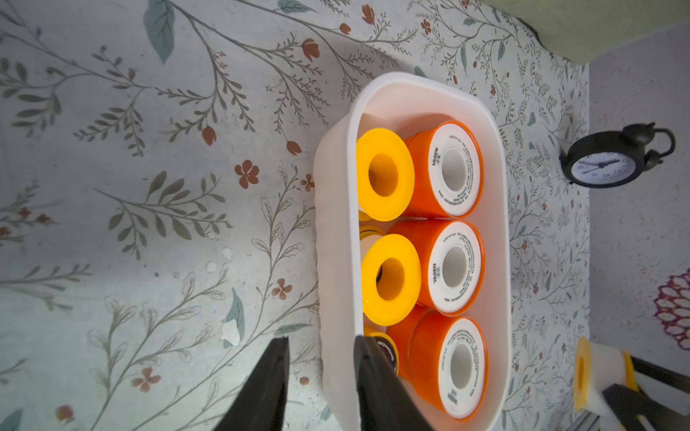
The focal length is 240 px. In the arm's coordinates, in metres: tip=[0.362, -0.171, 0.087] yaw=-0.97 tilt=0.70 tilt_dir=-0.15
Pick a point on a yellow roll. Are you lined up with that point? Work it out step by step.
Yellow roll: at (384, 159)
Going straight down, the gripper lands at: (269, 294)
Gap right in the picture: about 0.069 m
Gap up in the picture: about 0.086 m
Picture right, in the arm's axes = (cos(yaw), sin(yaw)) = (cos(-0.97), sin(-0.97)) = (0.565, -0.825)
Picture up, in the arm's axes = (-sin(yaw), cos(yaw)) = (0.825, 0.565)
Move = gap right * picture right + gap up * picture up = 0.069 * (0.565, -0.825) + 0.086 * (0.825, 0.565) = (0.110, -0.008) m
New position = tip + move = (0.362, -0.171) + (0.110, -0.008) = (0.472, -0.179) m
Distance to move = sqrt(0.110^2 + (-0.008)^2) = 0.110 m
Lined up (within 0.02 m)? 0.110 >= 0.02, so no
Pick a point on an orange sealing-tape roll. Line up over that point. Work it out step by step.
Orange sealing-tape roll: at (444, 148)
Going straight down, the gripper lands at: (269, 294)
Gap right in the picture: about 0.121 m
Gap up in the picture: about 0.098 m
Picture right, in the arm's axes = (cos(yaw), sin(yaw)) = (cos(-0.97), sin(-0.97)) = (0.565, -0.825)
Picture up, in the arm's axes = (-sin(yaw), cos(yaw)) = (0.825, 0.565)
Move = gap right * picture right + gap up * picture up = 0.121 * (0.565, -0.825) + 0.098 * (0.825, 0.565) = (0.149, -0.044) m
New position = tip + move = (0.362, -0.171) + (0.149, -0.044) = (0.511, -0.215) m
Distance to move = sqrt(0.149^2 + (-0.044)^2) = 0.155 m
Lined up already (within 0.02 m)? 0.155 >= 0.02, so no
